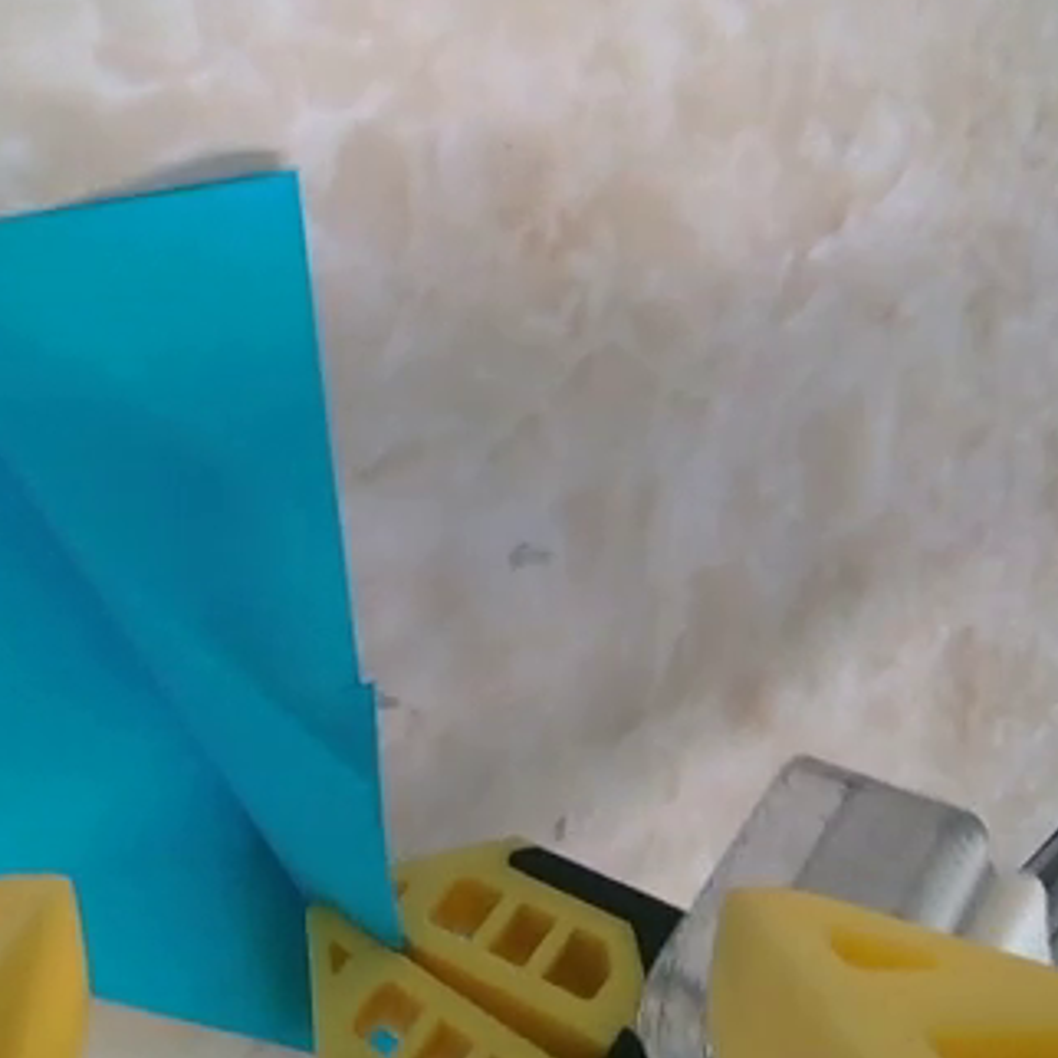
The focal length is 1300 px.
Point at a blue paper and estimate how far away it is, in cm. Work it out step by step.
Position in the image: (116, 698)
Edges: (42, 215), (161, 1015)
Size in the image = sqrt((161 - 42)^2 + (1015 - 215)^2) = 809 px
Actual size: about 13.6 cm
Distance from the camera = focal length * actual size / size in the image = 1300 * 13.6 / 809 = 21.9 cm
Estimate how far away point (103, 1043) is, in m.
0.22
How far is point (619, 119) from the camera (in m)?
0.29
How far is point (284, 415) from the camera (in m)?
0.23
